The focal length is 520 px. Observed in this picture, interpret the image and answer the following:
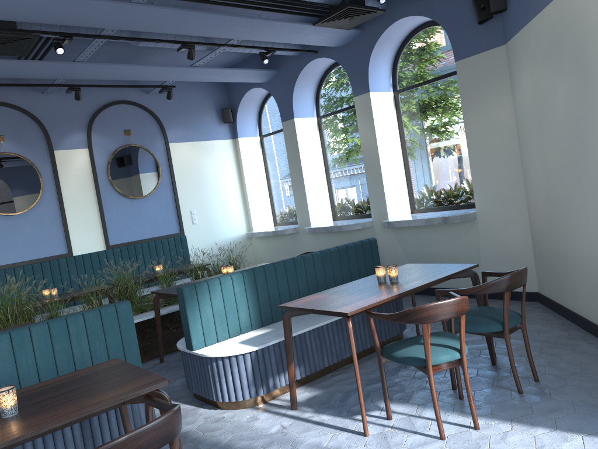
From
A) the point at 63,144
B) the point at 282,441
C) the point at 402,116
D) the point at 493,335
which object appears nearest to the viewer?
the point at 282,441

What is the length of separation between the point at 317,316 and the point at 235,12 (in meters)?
4.17

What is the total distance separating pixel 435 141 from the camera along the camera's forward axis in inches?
263

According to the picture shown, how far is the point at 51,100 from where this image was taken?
24.3 feet

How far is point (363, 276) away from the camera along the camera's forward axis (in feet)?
16.8

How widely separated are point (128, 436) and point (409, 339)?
1.99 m

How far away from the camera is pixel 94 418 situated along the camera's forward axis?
3.07 meters

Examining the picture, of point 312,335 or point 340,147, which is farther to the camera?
point 340,147

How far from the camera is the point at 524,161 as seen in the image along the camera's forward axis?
17.2 ft

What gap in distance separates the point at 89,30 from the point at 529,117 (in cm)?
468

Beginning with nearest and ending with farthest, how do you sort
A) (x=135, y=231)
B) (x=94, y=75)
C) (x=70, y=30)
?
(x=70, y=30), (x=94, y=75), (x=135, y=231)

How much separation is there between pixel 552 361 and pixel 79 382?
3209 mm

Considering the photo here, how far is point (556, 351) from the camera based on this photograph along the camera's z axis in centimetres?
399

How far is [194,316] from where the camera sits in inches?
156

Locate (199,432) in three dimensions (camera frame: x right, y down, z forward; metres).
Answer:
(-0.68, 1.43, 3.55)

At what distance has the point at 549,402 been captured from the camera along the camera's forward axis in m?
3.18

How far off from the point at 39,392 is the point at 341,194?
20.1ft

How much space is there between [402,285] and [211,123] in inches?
246

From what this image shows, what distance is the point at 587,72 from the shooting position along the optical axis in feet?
12.1

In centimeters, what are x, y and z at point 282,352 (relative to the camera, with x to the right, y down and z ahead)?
(-12, 98, 396)

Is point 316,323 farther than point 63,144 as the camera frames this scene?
No

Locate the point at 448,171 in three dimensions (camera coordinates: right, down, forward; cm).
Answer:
(191, -67, 661)

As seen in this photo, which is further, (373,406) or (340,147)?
(340,147)
